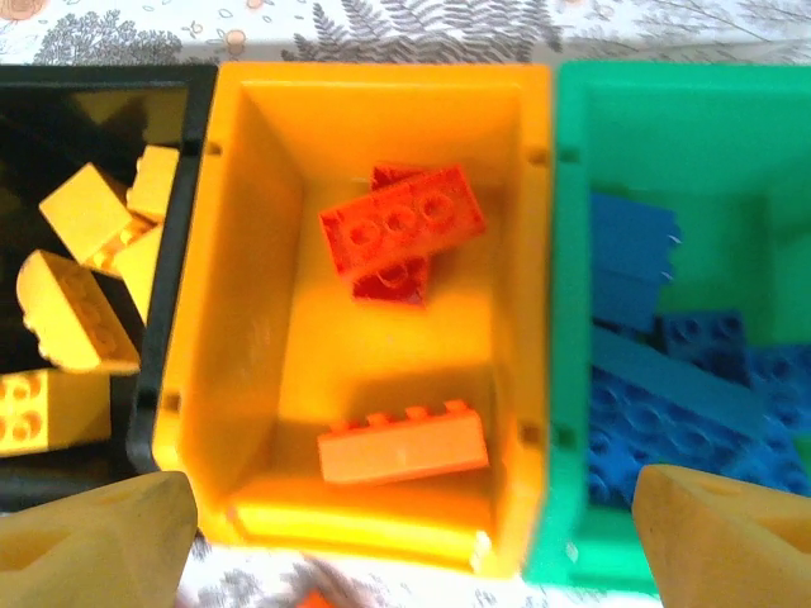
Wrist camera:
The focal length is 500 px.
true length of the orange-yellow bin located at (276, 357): 18 centimetres.
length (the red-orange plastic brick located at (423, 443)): 6 centimetres.
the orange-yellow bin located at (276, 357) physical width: 12 centimetres.
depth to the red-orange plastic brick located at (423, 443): 19 centimetres.
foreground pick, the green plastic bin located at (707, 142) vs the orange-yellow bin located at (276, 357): The green plastic bin.
